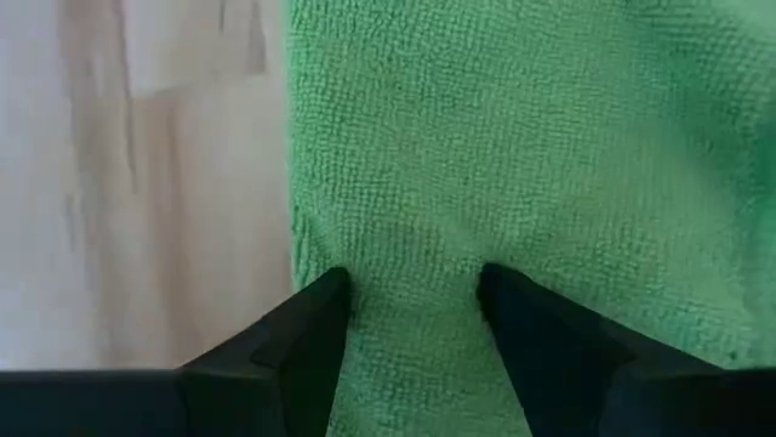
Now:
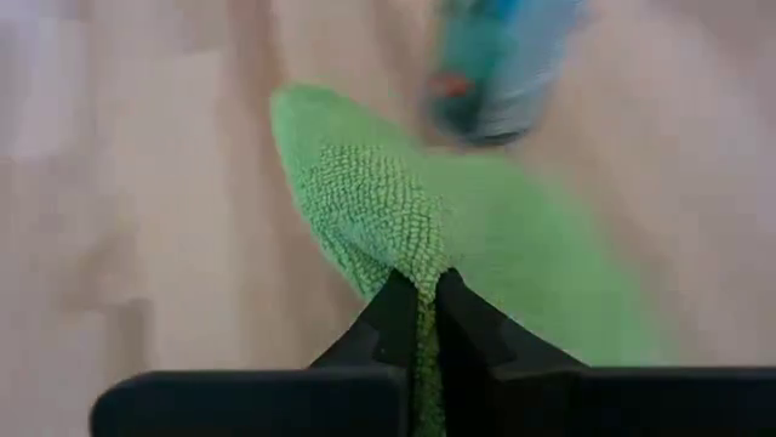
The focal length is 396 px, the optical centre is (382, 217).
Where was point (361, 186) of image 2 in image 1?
moved
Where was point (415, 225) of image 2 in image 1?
moved
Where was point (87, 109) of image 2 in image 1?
out of view
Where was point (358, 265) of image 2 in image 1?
moved
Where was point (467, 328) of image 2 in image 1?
on the gripper
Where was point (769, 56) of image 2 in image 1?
out of view
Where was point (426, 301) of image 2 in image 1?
on the gripper
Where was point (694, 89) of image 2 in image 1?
out of view
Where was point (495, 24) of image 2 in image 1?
out of view
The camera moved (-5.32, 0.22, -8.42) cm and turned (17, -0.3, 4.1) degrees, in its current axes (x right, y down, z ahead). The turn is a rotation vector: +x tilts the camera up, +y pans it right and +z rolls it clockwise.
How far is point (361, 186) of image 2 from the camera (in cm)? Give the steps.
Same point in image 1: it moved, so can't triangulate
Depth: about 11.2 cm
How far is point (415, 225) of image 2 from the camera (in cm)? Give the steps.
Same point in image 1: it moved, so can't triangulate
Depth: about 10.3 cm
